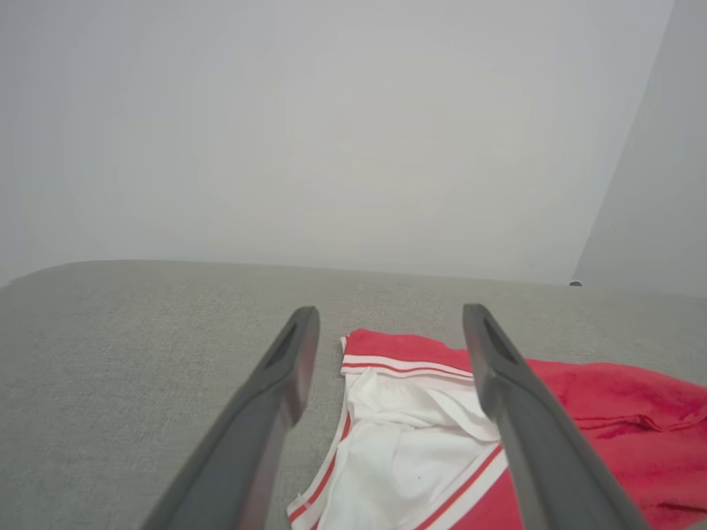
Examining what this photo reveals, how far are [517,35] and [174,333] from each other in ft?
2.045

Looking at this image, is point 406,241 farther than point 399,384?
Yes

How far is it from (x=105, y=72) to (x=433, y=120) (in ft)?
1.649

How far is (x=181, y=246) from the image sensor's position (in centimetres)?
70.5

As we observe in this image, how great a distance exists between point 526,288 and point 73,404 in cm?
47.4

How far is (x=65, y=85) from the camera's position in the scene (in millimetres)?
567

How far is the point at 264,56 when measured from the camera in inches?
21.11

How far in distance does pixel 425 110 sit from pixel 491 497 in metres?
0.549

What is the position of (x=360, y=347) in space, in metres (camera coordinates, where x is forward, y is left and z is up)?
(0.317, -0.006, -0.071)

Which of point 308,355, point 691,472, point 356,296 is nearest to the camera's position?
point 308,355

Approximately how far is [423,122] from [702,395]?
0.515 meters

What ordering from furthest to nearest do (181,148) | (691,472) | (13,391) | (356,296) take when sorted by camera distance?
(181,148), (356,296), (13,391), (691,472)

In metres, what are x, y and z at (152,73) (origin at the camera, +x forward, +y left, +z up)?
(0.554, 0.298, 0.284)

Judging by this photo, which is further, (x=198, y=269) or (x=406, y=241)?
(x=406, y=241)

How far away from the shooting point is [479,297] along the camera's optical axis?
43.3 centimetres

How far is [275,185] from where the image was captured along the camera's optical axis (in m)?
0.652

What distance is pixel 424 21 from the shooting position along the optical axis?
51.2 cm

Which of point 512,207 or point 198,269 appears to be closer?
point 198,269

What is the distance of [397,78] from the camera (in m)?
0.557

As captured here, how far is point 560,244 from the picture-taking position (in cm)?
71.7

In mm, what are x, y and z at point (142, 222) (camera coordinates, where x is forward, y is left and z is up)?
(683, 374, 76)

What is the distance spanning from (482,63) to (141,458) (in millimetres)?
638

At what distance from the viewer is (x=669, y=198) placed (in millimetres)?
677
